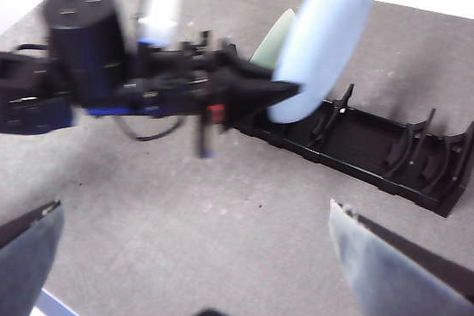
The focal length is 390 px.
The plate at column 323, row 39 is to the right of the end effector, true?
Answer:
yes
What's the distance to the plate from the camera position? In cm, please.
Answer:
roughly 36.8cm
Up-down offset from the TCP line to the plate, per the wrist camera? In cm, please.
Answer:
up: 2.5cm
